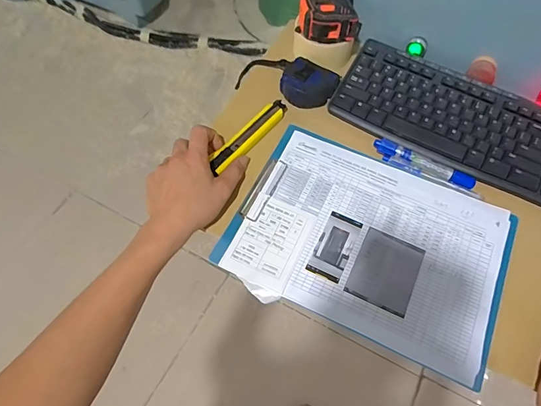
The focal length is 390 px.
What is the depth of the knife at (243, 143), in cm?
52.5
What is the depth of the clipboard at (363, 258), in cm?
46.6
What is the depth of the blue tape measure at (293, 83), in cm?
56.5
